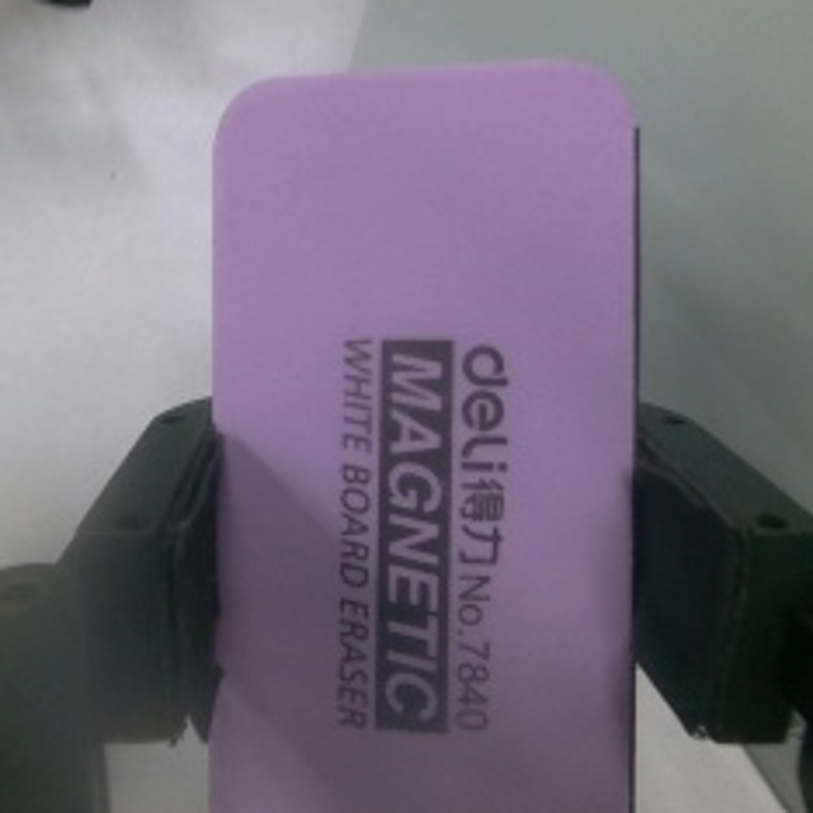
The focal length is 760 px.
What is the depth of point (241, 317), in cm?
8.8
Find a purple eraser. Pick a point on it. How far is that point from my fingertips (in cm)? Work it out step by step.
Where the fingertips would meet: at (405, 449), depth ≈ 11.2 cm
Purple eraser: at (425, 189), depth ≈ 8.4 cm
Forward = object depth - fingertip depth = 8.4 - 11.2 = -2.8 cm
Right of the fingertips ≈ 0.0 cm
Down from the fingertips ≈ -3.1 cm
Straight-line distance = sqrt(forward^2 + right^2 + down^2) = sqrt((-2.8)^2 + 0.0^2 + (-3.1)^2) = 4.2 cm
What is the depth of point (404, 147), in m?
0.085
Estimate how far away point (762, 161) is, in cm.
11.8
